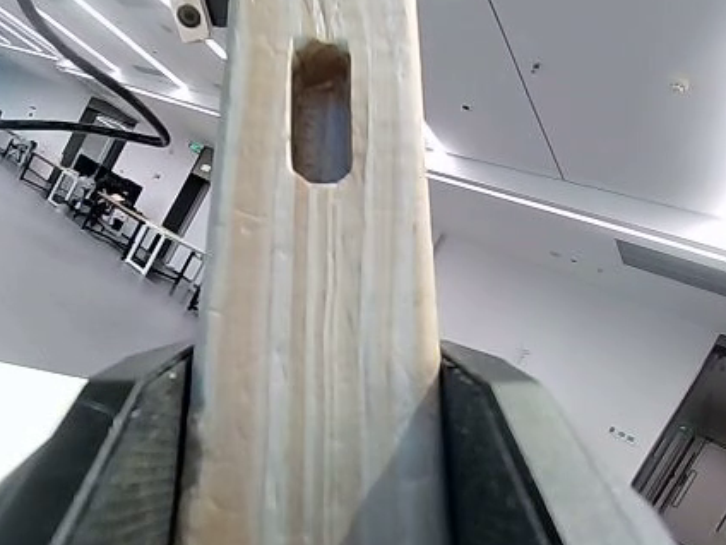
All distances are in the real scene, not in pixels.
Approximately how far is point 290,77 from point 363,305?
1.88 inches

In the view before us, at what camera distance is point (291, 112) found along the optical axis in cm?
10.4

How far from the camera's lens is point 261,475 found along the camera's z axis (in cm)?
7.3

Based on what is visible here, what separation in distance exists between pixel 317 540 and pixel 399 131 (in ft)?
0.234

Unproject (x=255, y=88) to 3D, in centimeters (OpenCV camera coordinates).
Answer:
(-2.0, -3.4, 9.9)

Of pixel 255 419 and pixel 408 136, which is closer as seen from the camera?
pixel 255 419

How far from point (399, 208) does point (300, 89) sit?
0.032 m

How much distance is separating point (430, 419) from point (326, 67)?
0.231 ft

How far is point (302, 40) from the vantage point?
10.5cm

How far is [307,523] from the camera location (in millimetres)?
70

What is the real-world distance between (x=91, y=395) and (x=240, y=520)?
27 mm

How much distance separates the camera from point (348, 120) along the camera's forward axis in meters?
0.102

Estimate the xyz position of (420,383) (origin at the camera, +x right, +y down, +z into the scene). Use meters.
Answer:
(0.009, 0.017, 0.081)

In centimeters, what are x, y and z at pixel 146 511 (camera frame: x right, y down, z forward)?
(-2.8, 3.1, 6.3)

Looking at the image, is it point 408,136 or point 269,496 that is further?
point 408,136

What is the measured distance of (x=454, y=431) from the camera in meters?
0.076

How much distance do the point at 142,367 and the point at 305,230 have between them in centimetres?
3.5

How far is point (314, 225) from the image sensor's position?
0.091 m

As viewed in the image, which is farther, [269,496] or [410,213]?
[410,213]

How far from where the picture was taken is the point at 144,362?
75 millimetres

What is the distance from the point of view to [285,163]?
95 mm
